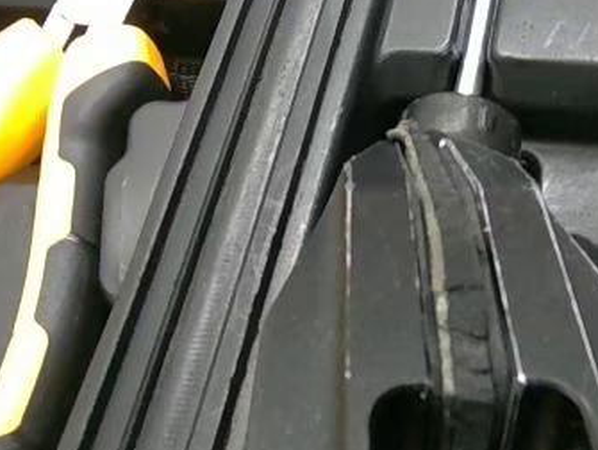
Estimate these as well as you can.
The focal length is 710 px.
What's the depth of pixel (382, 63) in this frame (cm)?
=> 11.5 cm
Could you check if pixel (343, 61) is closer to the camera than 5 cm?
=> no
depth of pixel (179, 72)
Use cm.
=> 14.0 cm
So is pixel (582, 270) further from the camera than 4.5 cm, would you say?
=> yes
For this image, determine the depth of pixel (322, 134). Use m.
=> 0.108 m
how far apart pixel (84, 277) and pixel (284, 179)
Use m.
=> 0.034 m
